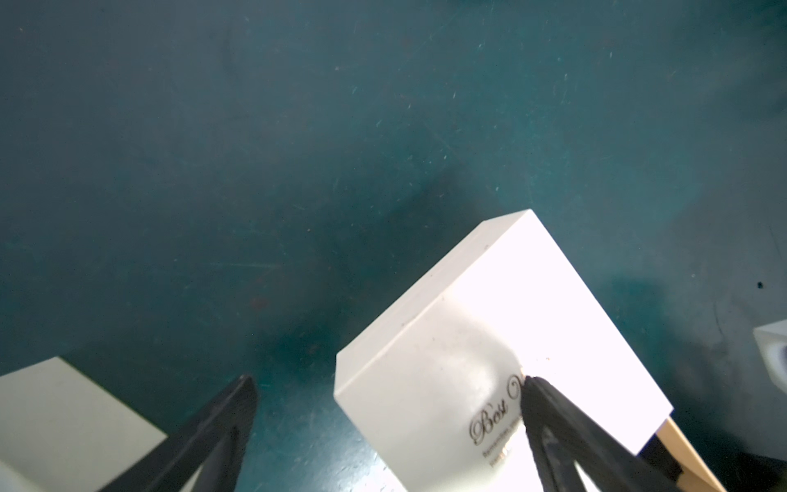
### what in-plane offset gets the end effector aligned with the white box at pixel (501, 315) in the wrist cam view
right: 3.7 centimeters and up: 2.6 centimeters

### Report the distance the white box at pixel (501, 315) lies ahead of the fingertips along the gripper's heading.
0.8 centimeters

